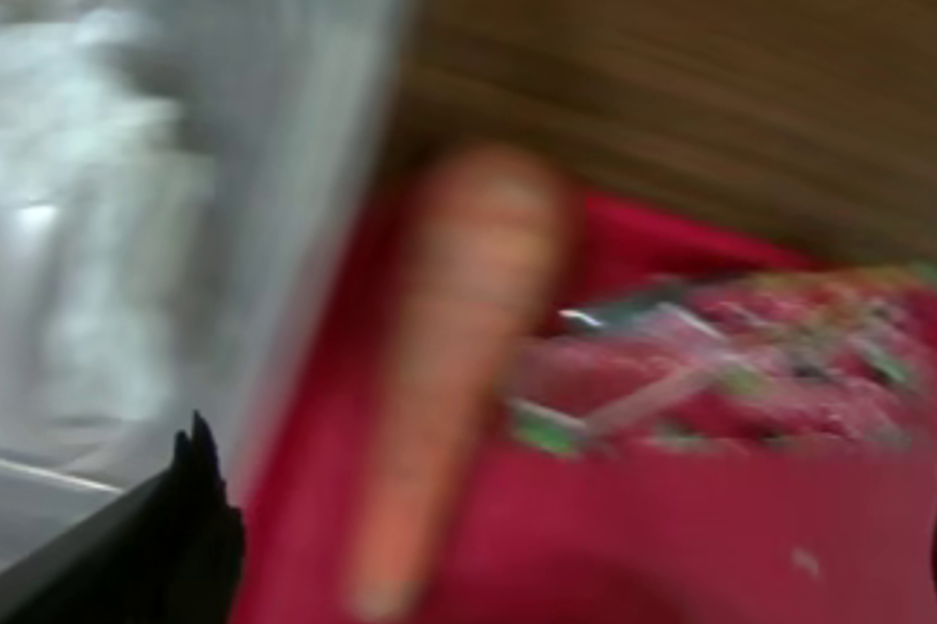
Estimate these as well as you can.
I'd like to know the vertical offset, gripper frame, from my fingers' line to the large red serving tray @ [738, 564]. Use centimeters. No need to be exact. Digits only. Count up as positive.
-15
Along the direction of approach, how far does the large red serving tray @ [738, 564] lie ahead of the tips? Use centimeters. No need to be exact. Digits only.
13
